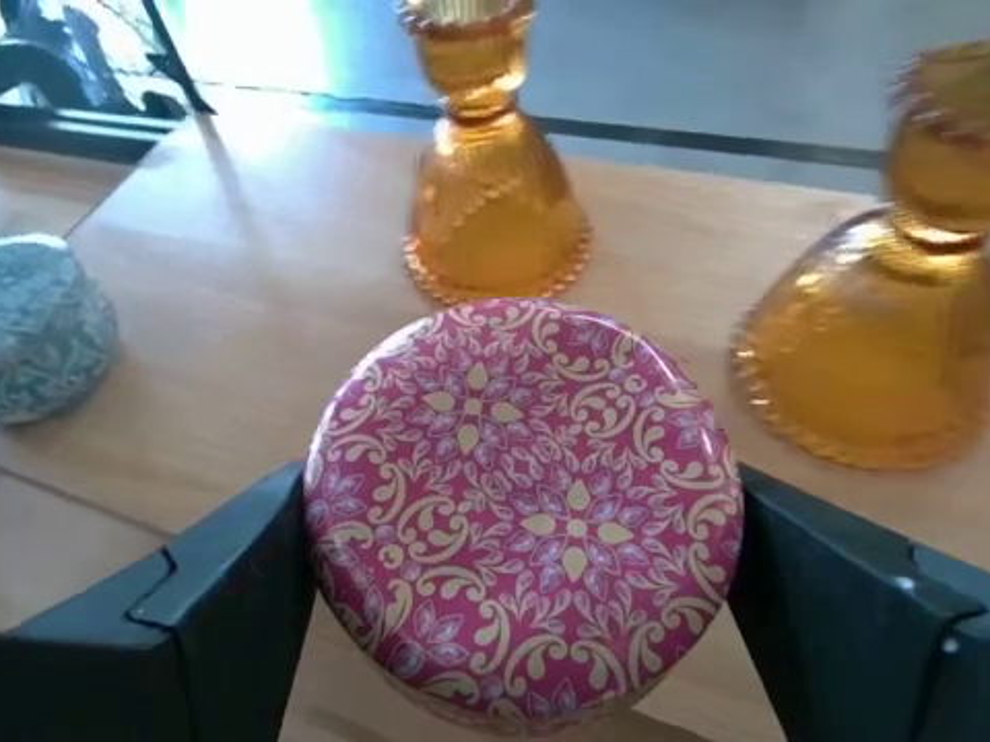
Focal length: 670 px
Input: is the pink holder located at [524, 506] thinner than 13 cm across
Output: yes
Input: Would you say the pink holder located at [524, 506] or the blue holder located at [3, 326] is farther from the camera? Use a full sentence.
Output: From the camera's viewpoint, the farther of the pink holder located at [524, 506] and the blue holder located at [3, 326] is the blue holder.
